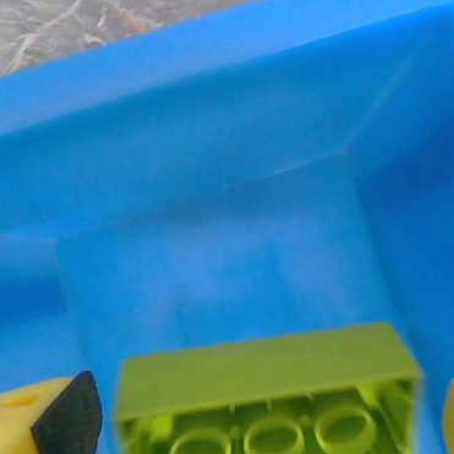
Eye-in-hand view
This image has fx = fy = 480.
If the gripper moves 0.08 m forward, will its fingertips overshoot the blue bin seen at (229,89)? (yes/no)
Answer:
Yes
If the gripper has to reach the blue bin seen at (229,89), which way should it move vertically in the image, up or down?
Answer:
Up
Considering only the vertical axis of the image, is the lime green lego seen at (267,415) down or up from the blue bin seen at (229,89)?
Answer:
Down
